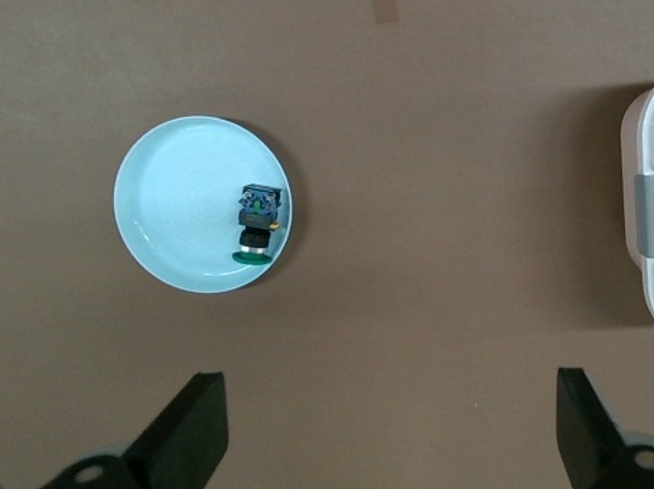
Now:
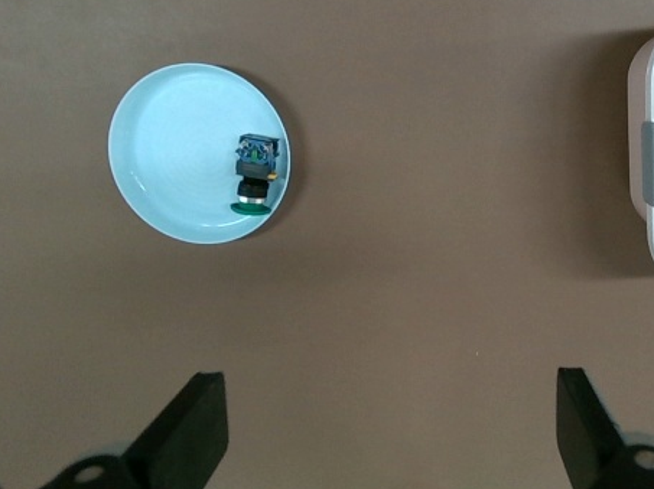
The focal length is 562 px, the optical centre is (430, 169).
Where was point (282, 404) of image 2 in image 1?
[278, 458]
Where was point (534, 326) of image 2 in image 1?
[534, 377]
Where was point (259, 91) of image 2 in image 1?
[263, 143]
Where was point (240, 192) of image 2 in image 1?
[242, 242]
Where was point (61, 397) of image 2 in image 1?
[52, 451]
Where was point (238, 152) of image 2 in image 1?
[241, 202]
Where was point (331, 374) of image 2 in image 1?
[329, 426]
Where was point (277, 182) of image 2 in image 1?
[279, 232]
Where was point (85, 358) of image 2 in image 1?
[80, 410]
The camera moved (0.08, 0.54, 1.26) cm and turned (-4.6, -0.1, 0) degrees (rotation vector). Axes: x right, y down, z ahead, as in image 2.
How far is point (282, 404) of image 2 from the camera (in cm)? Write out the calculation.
In image 1: (278, 458)
Lens distortion: small
Without the rotation = (278, 458) rotated by (4.6, 0.1, 0) degrees = (285, 403)
Parallax in x = 285 - 282 = 3 px, too small to triangulate
Depth ≈ 63.8 cm
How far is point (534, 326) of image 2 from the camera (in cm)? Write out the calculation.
In image 1: (534, 377)
Lens distortion: small
Without the rotation = (534, 377) rotated by (4.6, 0.1, 0) degrees = (532, 327)
Parallax in x = 532 - 534 = -2 px, too small to triangulate
Depth ≈ 61.0 cm
